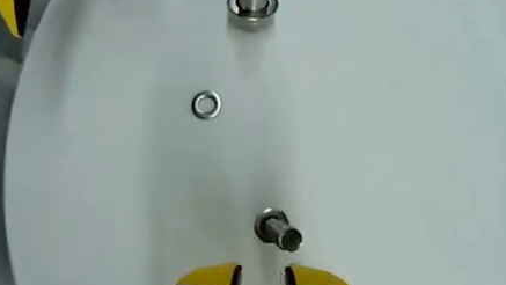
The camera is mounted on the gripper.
the small washer at pixel 204,114 breadth:
0.019 m
